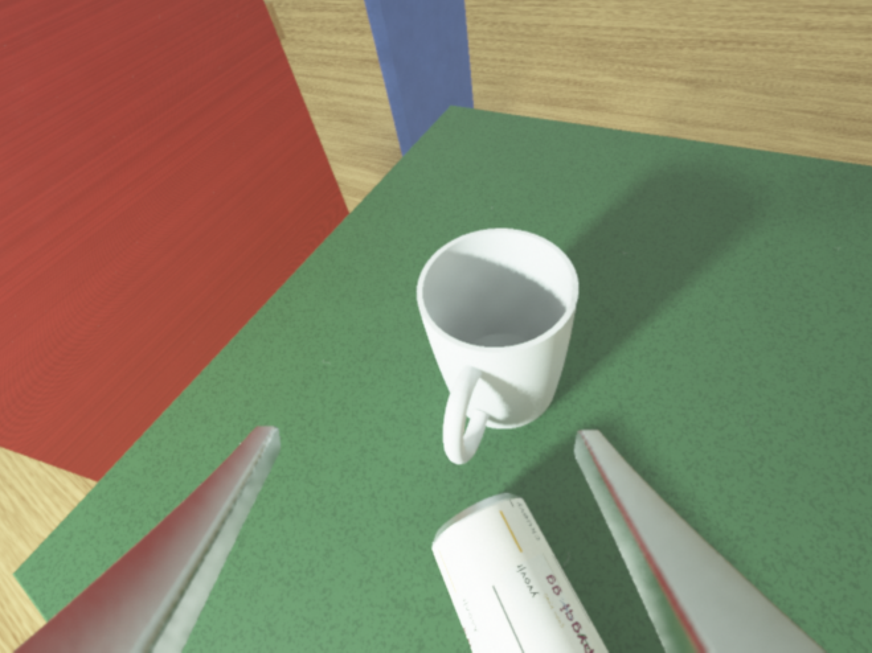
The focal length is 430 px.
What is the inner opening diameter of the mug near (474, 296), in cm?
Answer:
7.7
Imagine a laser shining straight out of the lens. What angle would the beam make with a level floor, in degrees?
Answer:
55
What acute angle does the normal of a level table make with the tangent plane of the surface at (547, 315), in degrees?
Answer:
2
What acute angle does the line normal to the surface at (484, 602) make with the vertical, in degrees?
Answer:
28
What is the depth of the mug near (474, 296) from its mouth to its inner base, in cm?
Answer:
10.1
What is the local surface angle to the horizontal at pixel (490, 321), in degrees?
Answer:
86
